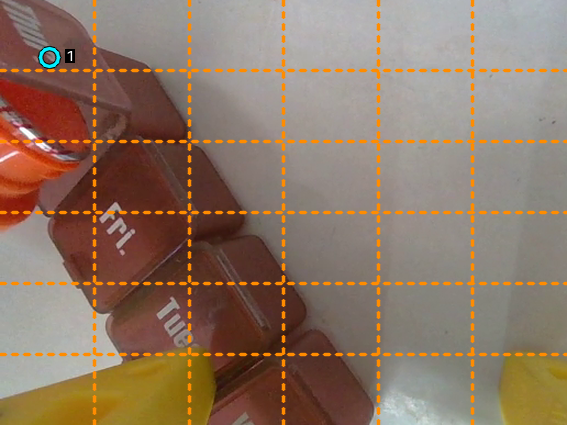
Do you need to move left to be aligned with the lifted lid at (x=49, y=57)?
Yes
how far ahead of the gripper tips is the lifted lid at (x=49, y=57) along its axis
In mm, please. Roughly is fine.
19 mm
